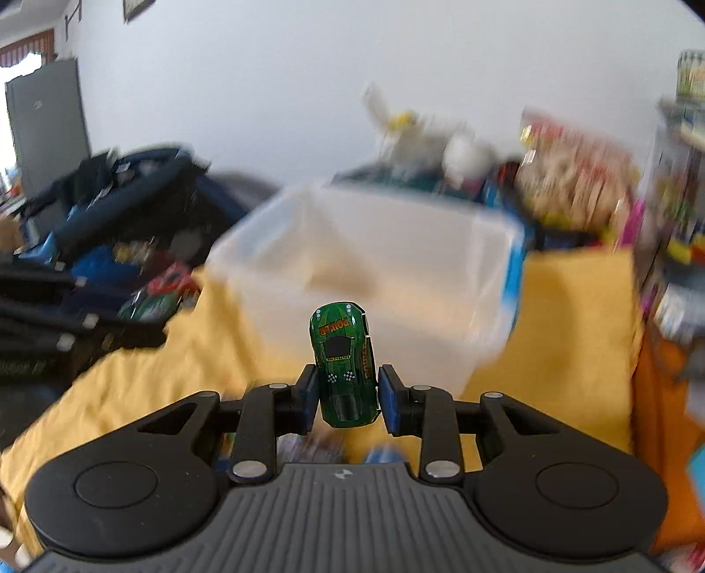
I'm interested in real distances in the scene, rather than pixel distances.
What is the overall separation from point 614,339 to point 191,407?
0.415 m

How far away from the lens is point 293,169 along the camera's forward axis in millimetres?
850

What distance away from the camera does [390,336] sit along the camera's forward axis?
0.224 metres

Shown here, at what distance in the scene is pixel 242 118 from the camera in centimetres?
81.8

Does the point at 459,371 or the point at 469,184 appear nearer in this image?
the point at 459,371

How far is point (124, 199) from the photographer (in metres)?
0.444

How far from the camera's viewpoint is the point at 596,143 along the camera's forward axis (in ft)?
1.302

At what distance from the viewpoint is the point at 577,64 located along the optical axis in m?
0.363

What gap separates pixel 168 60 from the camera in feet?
2.578

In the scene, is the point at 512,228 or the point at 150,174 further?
the point at 150,174

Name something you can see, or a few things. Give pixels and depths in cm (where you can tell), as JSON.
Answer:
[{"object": "yellow cloth", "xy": [573, 318], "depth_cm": 32.9}, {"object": "dark bag", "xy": [115, 190]}, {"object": "dark green toy car", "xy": [345, 366], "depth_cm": 13.0}]

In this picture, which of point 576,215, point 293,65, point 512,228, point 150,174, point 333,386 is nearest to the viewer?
point 333,386

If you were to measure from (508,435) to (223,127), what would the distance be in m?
1.071

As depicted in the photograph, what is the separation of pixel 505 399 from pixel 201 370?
31.7 cm

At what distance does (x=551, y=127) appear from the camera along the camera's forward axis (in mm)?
454

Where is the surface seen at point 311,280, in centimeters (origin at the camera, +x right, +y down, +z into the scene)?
(-5.2, -2.5, 44.1)

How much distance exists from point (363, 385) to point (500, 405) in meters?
0.061

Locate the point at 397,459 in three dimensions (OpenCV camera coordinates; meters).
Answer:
(0.039, 0.133, 0.248)
